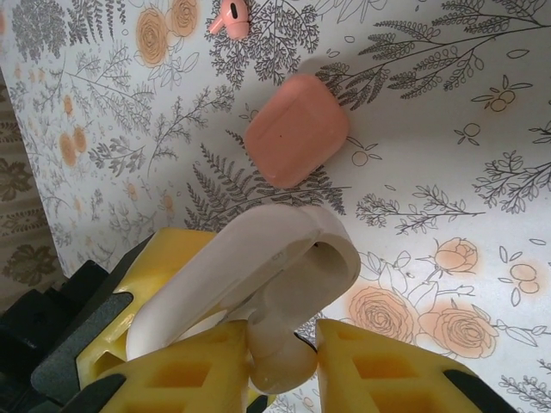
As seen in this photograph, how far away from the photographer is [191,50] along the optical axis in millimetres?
229

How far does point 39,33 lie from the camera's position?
366 mm

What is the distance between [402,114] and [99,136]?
301 mm

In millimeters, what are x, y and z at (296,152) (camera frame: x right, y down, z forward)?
(10, -27, 173)

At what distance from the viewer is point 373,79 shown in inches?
6.30

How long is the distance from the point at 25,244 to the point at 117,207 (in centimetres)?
30.9

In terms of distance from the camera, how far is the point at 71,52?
1.092ft

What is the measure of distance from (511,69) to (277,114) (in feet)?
0.33

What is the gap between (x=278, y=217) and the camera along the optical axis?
0.07 m

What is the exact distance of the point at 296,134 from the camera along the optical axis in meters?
0.17

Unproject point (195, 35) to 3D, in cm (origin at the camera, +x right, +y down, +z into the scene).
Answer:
(-5.6, -11.5, 22.4)

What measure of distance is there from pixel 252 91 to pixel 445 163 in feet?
0.39

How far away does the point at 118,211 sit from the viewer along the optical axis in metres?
0.35

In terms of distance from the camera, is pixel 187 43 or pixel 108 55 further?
pixel 108 55

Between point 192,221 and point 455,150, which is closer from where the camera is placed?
point 455,150

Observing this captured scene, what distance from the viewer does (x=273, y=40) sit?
0.19m

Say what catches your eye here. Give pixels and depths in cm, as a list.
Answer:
- coral charging case (297,129): 16.8 cm
- coral earbud (231,17): 18.7 cm

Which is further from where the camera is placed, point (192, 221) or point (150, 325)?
point (192, 221)
